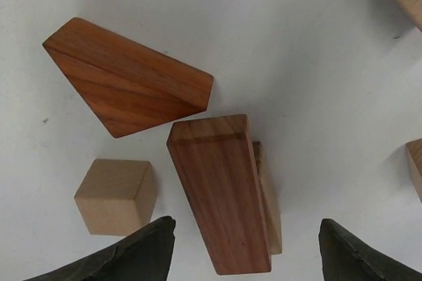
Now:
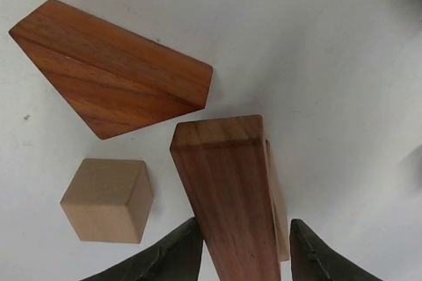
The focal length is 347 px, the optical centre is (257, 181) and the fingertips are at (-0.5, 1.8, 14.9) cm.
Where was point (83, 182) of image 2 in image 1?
[95, 179]
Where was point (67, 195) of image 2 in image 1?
[80, 190]
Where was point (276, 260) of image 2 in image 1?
[265, 249]
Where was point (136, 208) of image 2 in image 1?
[142, 203]
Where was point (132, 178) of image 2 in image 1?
[139, 176]
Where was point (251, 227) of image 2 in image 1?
[241, 216]
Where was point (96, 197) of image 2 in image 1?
[106, 192]
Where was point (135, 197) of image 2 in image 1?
[142, 192]
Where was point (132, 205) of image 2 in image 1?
[139, 200]
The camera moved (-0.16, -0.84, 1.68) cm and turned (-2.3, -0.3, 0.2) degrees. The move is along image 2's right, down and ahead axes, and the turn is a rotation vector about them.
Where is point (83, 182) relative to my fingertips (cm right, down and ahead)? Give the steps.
Match in image 1: (95, 179)
Lens distortion: small
Corrected for the turn = (95, 179) rotated by (2.3, 0.3, -0.2) degrees = (97, 166)
Disparity in y = 166 - 182 = -16 px
Pixels from centre = 166 - 181 = -15 px
Depth = (focal length · move down - pixels from centre · move ahead) / disparity = (347 · (-0.84) - (-15) · 1.68) / (-16) = (-291.48 - (-25.2)) / (-16) = -266.28 / (-16) = 16.6 cm
Right of the camera = (x - centre x) · depth / focal length = (83 - 257) · 16.6 / 347 = -8.3 cm
Down from the camera = (y - centre y) · depth / focal length = (182 - 181) · 16.6 / 347 = 0.0 cm
From the fingertips = (right, down, depth) - fingertips = (-8.3, 0.0, 16.6) - (-0.5, 1.8, 14.9) = (-7.8, -1.8, 1.7) cm
Between the fingers? no
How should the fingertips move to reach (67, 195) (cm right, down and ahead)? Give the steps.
Match in image 1: (80, 190)
Lens distortion: small
Corrected for the turn = (80, 190) rotated by (2.3, 0.3, -0.2) degrees = (82, 177)
Disparity in y = 177 - 195 = -18 px
Pixels from centre = 177 - 181 = -4 px
Depth = (focal length · move down - pixels from centre · move ahead) / disparity = (347 · (-0.84) - (-4) · 1.68) / (-18) = (-291.48 - (-6.72)) / (-18) = -284.76 / (-18) = 15.8 cm
Right of the camera ≈ -8.8 cm
Down from the camera ≈ 0.6 cm
From the fingertips = (right, down, depth) - fingertips = (-8.8, 0.6, 15.8) - (-0.5, 1.8, 14.9) = (-8.3, -1.2, 0.9) cm
Between the fingers? no
